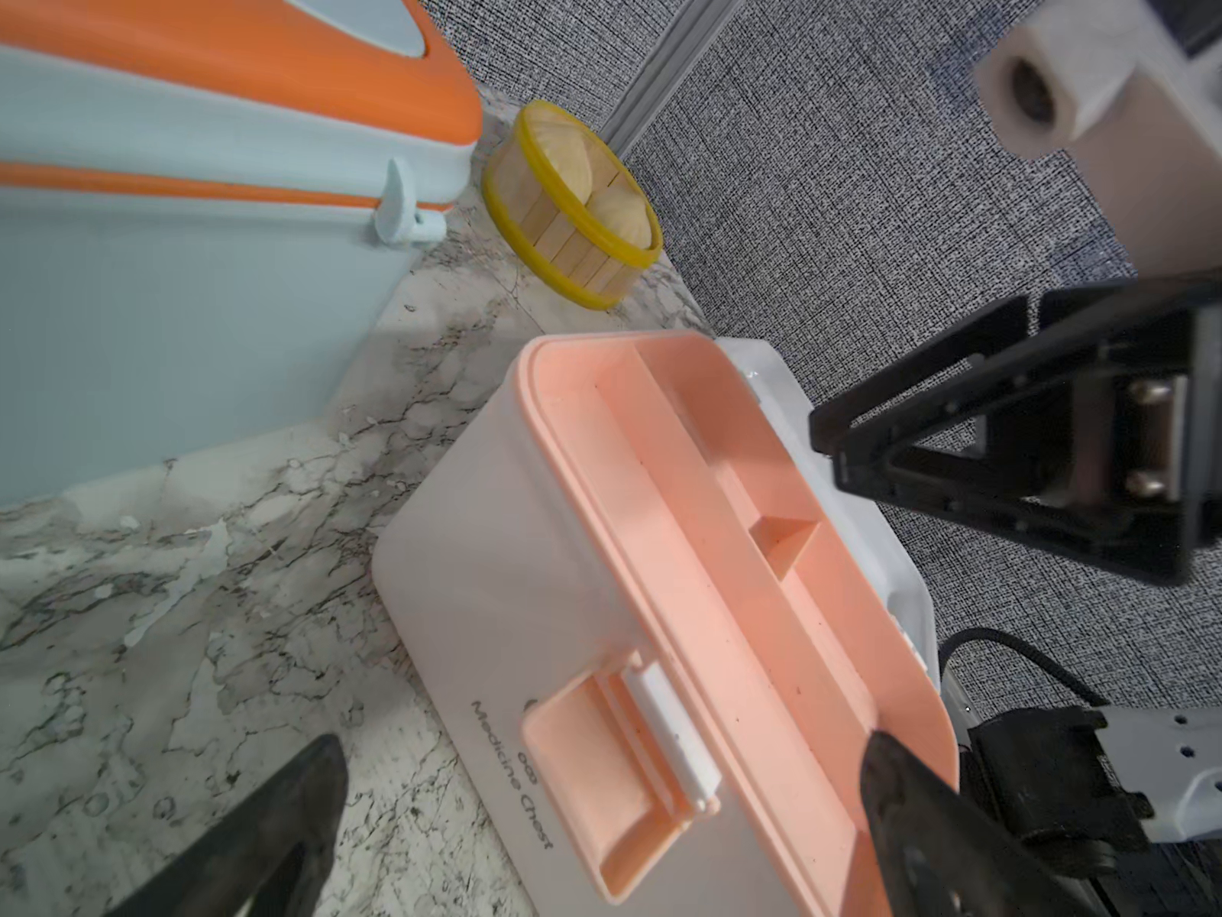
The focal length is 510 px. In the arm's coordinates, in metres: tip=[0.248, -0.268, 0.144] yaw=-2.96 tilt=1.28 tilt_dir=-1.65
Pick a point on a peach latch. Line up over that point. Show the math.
Peach latch: pixel (606, 763)
Going straight down, the gripper lands at: (336, 839)
Offset right in the picture ≈ 0.020 m
Offset up in the picture ≈ 0.005 m
Picture right, in the arm's axes = (cos(yaw), sin(yaw)) = (cos(-2.96), sin(-2.96)) = (-0.984, -0.181)
Picture up, in the arm's axes = (-sin(yaw), cos(yaw)) = (0.181, -0.984)
Move = offset right · picture right + offset up · picture up = 0.020 · (-0.984, -0.181) + 0.005 · (0.181, -0.984) = (-0.019, -0.009) m
Goal = tip + move = (0.248, -0.268) + (-0.019, -0.009) = (0.229, -0.277) m
Distance to move = √((-0.019)² + (-0.009)²) = 0.021 m
Lined up before the move (within 0.02 m)? 0.021 ≥ 0.02, so no
